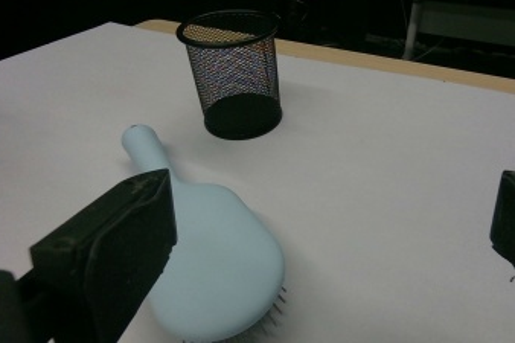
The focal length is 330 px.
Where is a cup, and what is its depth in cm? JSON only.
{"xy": [214, 43], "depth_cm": 26.4}
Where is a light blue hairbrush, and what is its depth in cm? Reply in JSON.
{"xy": [214, 294], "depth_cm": 17.4}
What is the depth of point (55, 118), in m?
0.37
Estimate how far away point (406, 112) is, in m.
0.36
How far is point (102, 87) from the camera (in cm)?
41.9
